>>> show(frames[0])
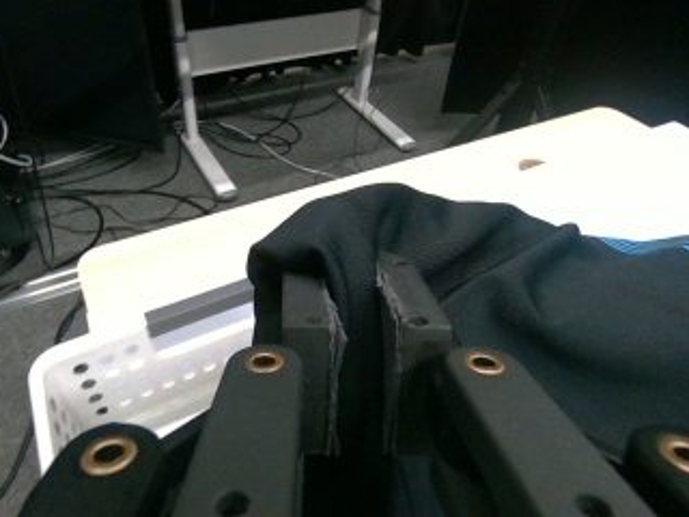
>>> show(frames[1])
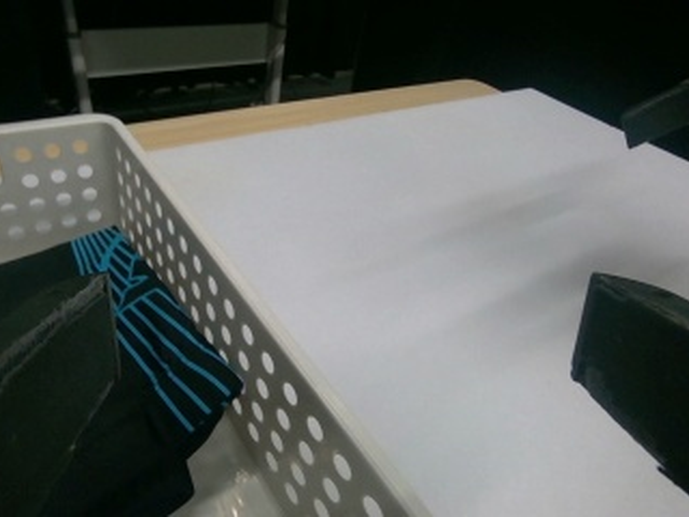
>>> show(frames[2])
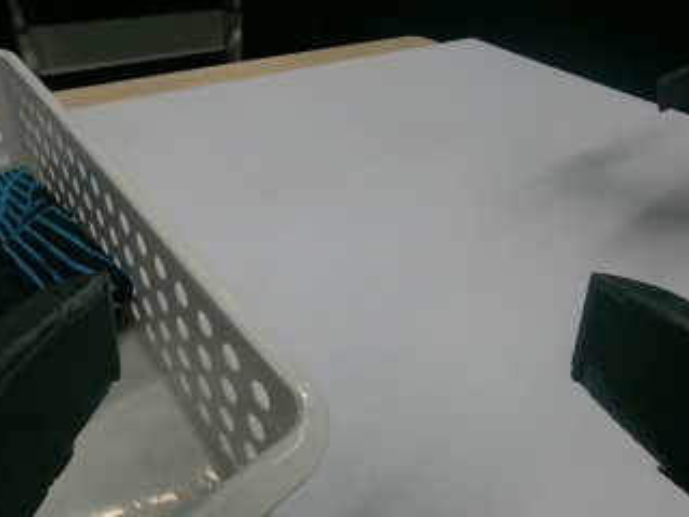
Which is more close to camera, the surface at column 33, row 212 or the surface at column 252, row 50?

surface at column 33, row 212

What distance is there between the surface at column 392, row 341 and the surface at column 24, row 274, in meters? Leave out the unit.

0.18

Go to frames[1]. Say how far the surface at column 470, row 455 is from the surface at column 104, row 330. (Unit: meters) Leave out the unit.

0.21

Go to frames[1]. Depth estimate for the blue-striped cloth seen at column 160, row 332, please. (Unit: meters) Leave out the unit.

0.20

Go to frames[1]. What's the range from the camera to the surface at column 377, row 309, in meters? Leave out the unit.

0.30

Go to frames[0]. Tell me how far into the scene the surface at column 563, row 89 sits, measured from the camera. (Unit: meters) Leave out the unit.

1.59

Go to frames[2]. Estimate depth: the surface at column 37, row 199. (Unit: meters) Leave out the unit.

0.22

